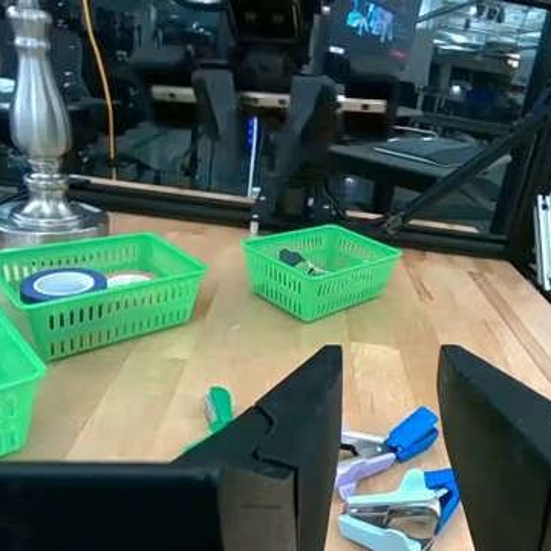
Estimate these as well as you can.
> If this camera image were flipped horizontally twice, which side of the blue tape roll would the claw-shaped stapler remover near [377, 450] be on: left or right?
Right.
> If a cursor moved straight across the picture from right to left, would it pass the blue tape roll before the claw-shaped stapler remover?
No.
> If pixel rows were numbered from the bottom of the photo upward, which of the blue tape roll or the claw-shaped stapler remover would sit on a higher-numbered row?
The blue tape roll.
